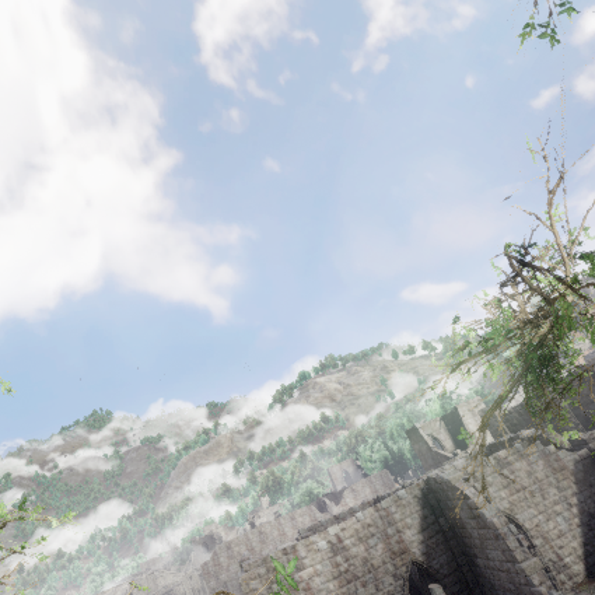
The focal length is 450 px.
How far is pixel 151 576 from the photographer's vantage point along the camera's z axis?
73258 millimetres

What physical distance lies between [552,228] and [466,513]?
20.8 m

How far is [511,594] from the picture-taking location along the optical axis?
18632 millimetres

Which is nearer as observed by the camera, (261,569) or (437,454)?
(261,569)

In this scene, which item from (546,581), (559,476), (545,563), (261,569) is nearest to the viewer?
(546,581)

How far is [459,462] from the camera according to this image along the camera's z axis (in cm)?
2410

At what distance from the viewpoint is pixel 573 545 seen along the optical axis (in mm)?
22938

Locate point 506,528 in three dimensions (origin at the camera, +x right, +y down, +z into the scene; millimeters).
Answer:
(8264, 9288, 18215)

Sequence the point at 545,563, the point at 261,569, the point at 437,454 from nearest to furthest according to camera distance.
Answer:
the point at 261,569
the point at 545,563
the point at 437,454

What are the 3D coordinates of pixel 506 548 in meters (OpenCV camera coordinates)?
(8.18, 9.97, 18.03)

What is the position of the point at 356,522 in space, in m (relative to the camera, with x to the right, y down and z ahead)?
(2.84, 11.21, 22.18)

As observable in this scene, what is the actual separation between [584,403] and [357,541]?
21.1 metres

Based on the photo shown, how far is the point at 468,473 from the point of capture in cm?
2389

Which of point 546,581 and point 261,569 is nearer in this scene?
point 546,581

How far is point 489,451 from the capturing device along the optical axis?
34.0 meters

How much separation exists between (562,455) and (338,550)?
43.8 ft

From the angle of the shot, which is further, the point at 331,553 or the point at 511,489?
the point at 511,489

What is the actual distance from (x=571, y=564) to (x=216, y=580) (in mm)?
53791

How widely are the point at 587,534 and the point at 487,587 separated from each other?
22.6ft

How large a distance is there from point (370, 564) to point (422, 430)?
26.2 meters

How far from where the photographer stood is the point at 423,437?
45.4m

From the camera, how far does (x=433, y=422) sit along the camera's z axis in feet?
162

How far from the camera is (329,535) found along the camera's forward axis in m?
21.7
